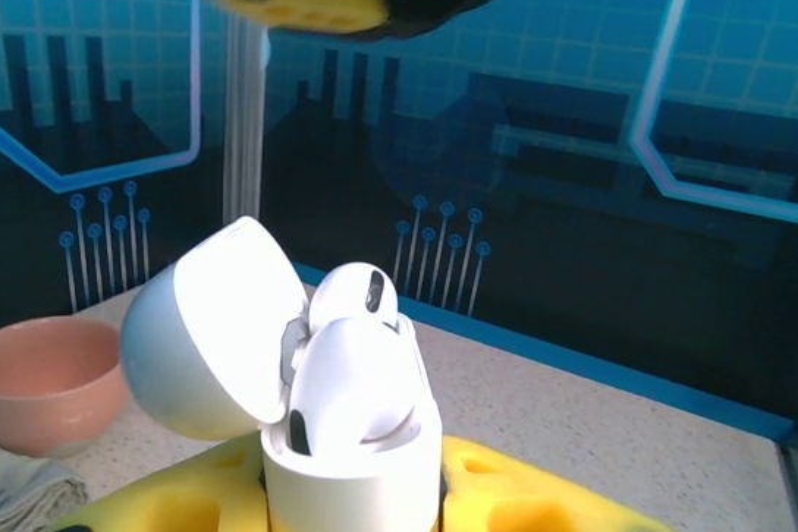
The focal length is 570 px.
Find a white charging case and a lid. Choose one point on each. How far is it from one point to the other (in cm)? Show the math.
White charging case: at (351, 510), depth ≈ 5.8 cm
Lid: at (197, 334), depth ≈ 5.6 cm
Difference in the image plane ≈ 2.4 cm
Depth difference = 5.8 − 5.6 = 0.2 cm
Total distance = √(difference in the image plane² + depth difference²) = √(2.4² + 0.2²) = 2.4 cm
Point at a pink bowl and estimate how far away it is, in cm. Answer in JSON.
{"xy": [40, 375], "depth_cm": 47.5}
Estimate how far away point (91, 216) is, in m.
0.642
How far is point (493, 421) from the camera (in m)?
0.537
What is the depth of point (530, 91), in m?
0.632
